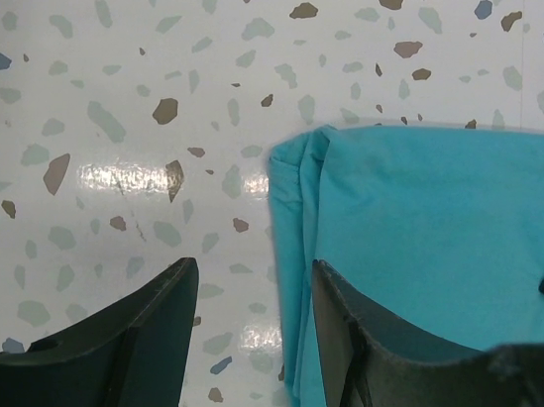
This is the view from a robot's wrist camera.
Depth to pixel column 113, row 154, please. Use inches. Approximately 9.8 inches
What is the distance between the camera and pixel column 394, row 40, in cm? Approximately 26.9 centimeters
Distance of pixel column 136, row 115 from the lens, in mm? Approximately 251 millimeters
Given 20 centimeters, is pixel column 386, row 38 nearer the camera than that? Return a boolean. False
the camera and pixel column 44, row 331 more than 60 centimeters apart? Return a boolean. False
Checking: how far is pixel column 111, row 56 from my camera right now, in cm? Approximately 25.0 centimeters
